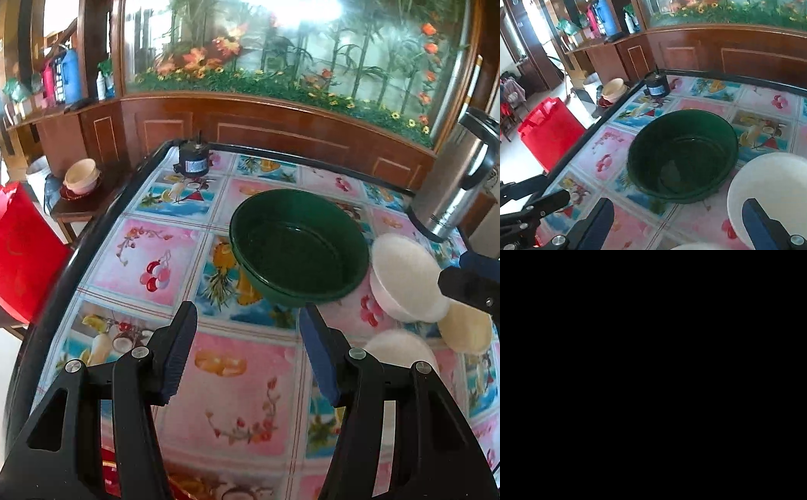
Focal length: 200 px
[request] In this picture, how far from the camera is the big white bowl seen at (781, 193)? (Unit: cm) A rough figure will do. Tell me briefly.
[reply] 22 cm from the camera.
[request] When you look at this photo, can you tell me which of the two, the spot at pixel (709, 160) or the spot at pixel (542, 92), is positioned farther away from the camera that took it? Answer in a sentence.
[reply] The spot at pixel (542, 92) is more distant.
[request] What's the depth to the spot at pixel (623, 19)? (Unit: cm) A rough figure will do. Tell me briefly.
[reply] Roughly 135 cm.
[request] Is the spot at pixel (700, 86) in excess of 100 cm from the lens? Yes or no?
[reply] No
[request] Which one is deeper in the image, the spot at pixel (693, 142) or the spot at pixel (700, 95)? Tell me briefly.
[reply] the spot at pixel (700, 95)
[request] Work out how far the spot at pixel (654, 67) is from the camera's viewpoint. (Unit: cm) A rough figure will do. Tell me briefly.
[reply] About 149 cm.
[request] If you measured straight from the spot at pixel (700, 86) to the big white bowl seen at (781, 193) with a ruler, what would you get? (Unit: cm) A rough figure will do. Tell me briefly.
[reply] 34 cm
